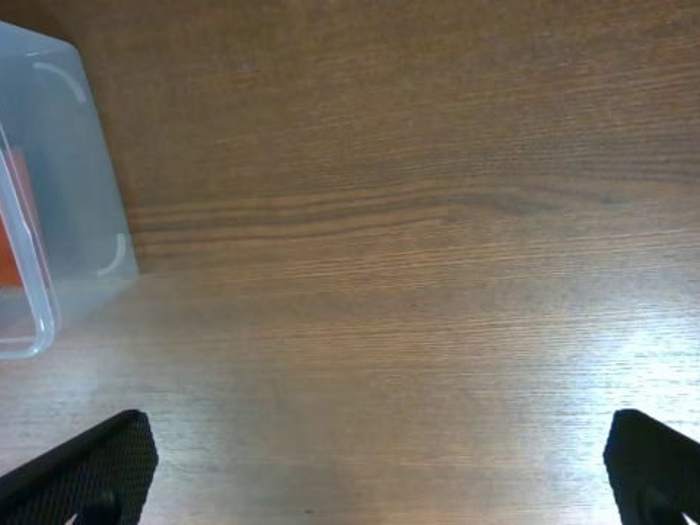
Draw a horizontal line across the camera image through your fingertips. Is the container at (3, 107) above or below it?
Above

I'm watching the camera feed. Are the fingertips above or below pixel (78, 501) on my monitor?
Above

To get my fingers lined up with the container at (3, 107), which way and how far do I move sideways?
18.8 cm to the left

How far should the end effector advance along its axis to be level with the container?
17.4 cm

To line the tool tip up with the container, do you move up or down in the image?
Up

